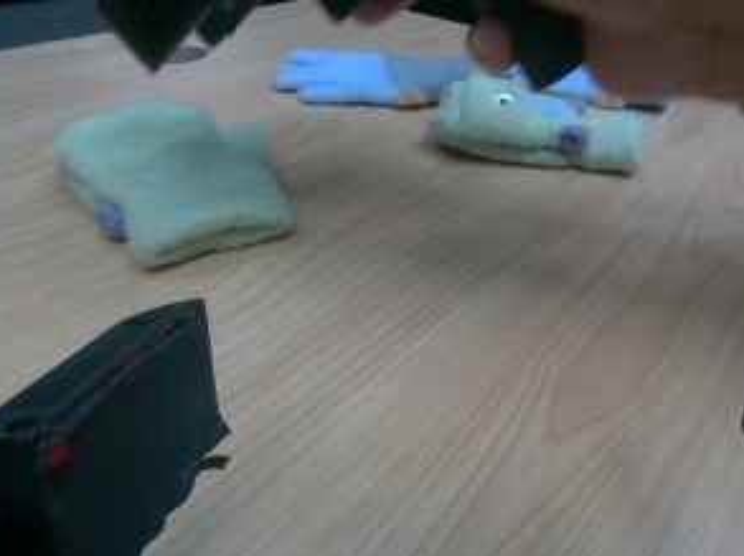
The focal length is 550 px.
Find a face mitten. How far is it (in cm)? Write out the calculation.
Pixel: (173, 184)
Edge pixels: (84, 206), (269, 151)
Apparent size = sqrt((269 - 84)^2 + (206 - 151)^2) = 193 px
True size: about 7.9 cm
Distance = focal length * true size / apparent size = 550 * 7.9 / 193 = 22.5 cm
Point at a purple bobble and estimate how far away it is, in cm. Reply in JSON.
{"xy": [110, 211], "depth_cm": 21.4}
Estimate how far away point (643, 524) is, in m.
0.14
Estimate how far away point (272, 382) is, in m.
0.17
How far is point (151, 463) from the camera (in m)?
0.07
